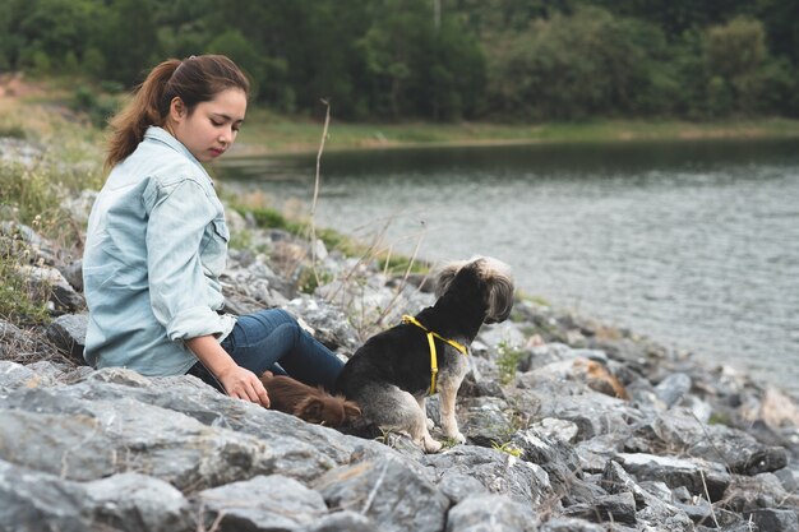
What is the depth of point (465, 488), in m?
3.72
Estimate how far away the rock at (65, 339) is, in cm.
575.4
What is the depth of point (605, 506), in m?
4.87
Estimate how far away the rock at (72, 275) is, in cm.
745.3
